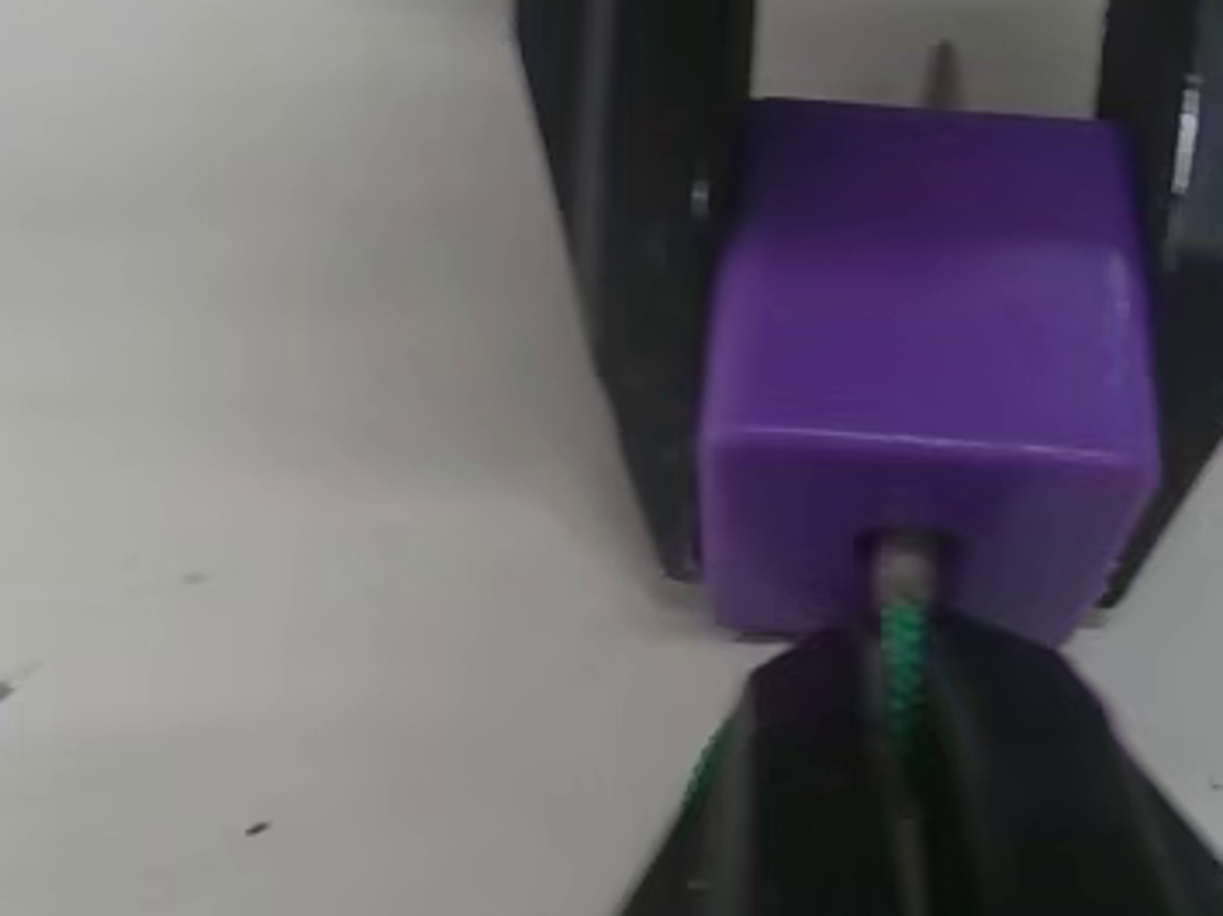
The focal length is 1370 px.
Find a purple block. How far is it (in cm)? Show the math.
Position in the image: (927, 333)
Endpoints: (708, 364), (1147, 379)
Size in pixels = √((1147 - 708)² + (379 - 364)²) = 439 px
True size ≈ 2.8 cm
Distance from the camera = focal length · true size / size in pixels = 1370 · 2.8 / 439 = 8.7 cm
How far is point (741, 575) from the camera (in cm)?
9.5
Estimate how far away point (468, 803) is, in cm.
9.7
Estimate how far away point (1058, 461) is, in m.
0.083
